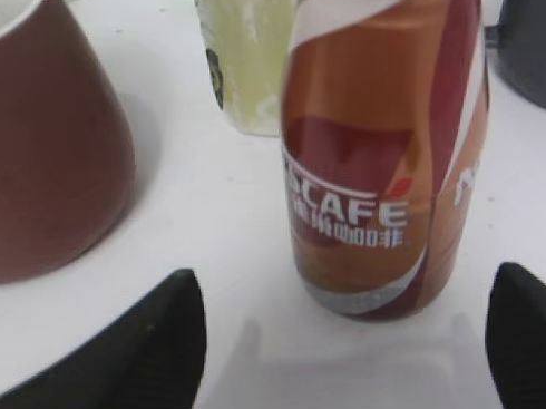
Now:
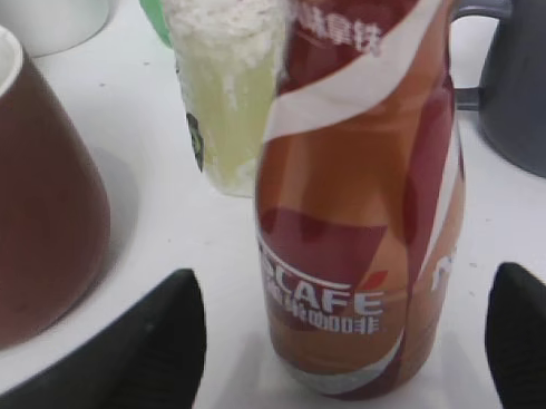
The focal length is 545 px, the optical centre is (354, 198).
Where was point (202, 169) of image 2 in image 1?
[222, 108]
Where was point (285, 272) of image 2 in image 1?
[312, 185]
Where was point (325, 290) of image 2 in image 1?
[351, 200]
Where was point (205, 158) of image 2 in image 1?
[225, 96]
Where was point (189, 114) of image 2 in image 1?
[209, 49]
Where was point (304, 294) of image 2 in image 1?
[330, 207]
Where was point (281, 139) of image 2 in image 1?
[308, 43]
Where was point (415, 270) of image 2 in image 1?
[438, 180]
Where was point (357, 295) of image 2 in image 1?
[382, 205]
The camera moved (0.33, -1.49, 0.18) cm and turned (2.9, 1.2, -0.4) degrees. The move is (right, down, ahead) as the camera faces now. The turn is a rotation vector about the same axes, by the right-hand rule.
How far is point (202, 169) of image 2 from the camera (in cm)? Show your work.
Same point in image 1: (222, 108)
Lens distortion: small
With the camera's turn undone = (222, 108) rotated by (-2.9, -1.2, 0.4) degrees = (211, 135)
Disparity in y = 135 − 169 = -34 px
Pixels from centre = 135 − 198 = -63 px
Depth = (focal length × move down − pixels from centre × move ahead) ÷ disparity = (545 × (-1.49) − (-63) × 0.18) ÷ (-34) = (-812.05 − (-11.34)) ÷ (-34) = -800.71 ÷ (-34) = 23.6 cm
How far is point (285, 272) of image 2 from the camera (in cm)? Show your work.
Same point in image 1: (312, 185)
Lens distortion: small
With the camera's turn undone = (312, 185) rotated by (-2.9, -1.2, 0.4) degrees = (300, 212)
Disparity in y = 212 − 272 = -60 px
Pixels from centre = 212 − 198 = 14 px
Depth = (focal length × move down − pixels from centre × move ahead) ÷ disparity = (545 × (-1.49) − 14 × 0.18) ÷ (-60) = (-812.05 − 2.52) ÷ (-60) = -814.57 ÷ (-60) = 13.6 cm
